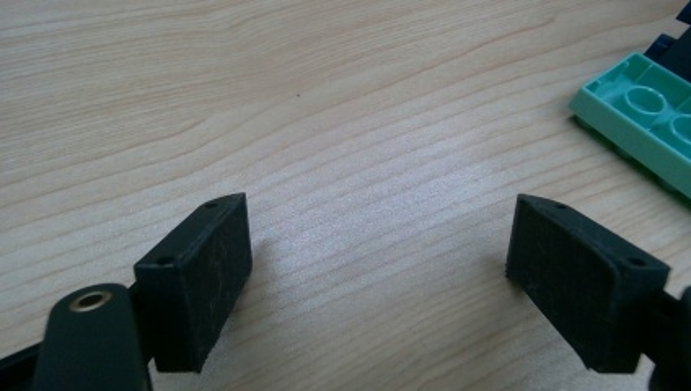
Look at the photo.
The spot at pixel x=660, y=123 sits 4.6 inches from the camera.
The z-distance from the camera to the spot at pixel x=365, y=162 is 4.8 inches.
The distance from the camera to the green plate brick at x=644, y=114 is 4.5 inches.
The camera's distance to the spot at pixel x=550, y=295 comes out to 2.9 inches.
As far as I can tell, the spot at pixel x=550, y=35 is 6.0 inches from the camera.
